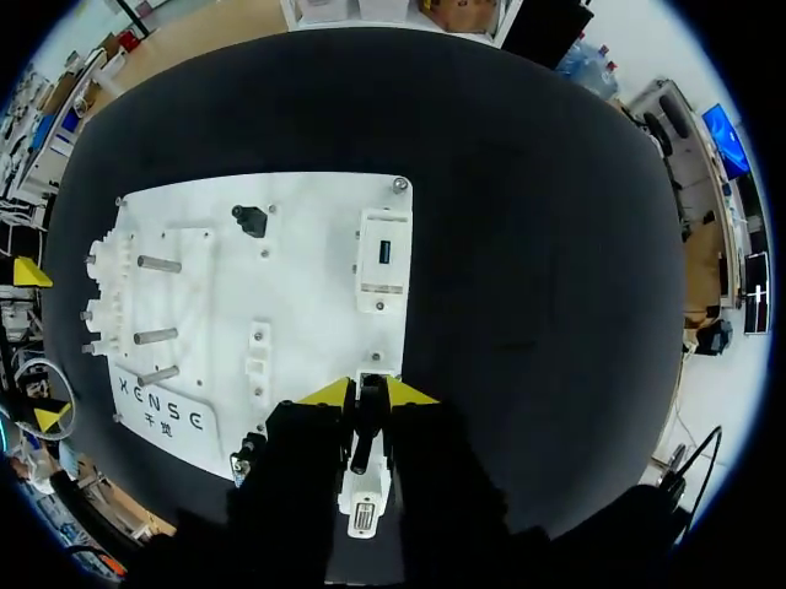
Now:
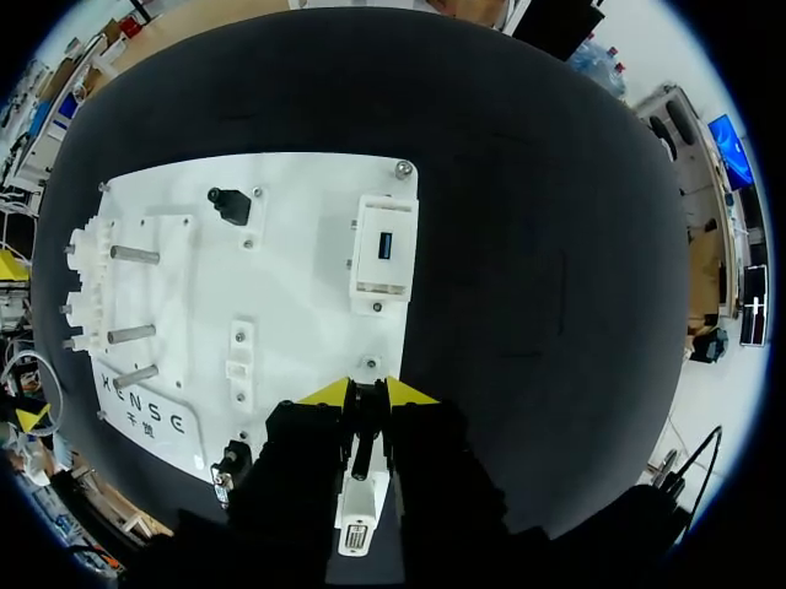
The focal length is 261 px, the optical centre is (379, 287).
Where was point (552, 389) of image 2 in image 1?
[546, 380]
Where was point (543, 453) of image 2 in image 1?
[543, 443]
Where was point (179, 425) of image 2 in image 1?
[198, 422]
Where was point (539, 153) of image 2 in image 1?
[525, 161]
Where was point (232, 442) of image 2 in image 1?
[250, 434]
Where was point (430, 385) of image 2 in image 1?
[430, 380]
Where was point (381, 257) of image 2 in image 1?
[381, 261]
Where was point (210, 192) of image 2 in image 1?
[234, 209]
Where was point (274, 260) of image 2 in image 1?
[288, 268]
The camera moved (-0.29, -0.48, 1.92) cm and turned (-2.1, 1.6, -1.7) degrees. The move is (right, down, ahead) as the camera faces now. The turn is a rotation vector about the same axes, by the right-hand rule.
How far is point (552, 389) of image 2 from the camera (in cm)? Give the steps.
In image 1: (546, 380)
Lens distortion: too large to triangulate
Depth by eye: about 14.7 cm
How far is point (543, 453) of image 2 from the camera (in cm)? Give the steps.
In image 1: (543, 443)
Lens distortion: too large to triangulate
Depth by eye: about 14.6 cm
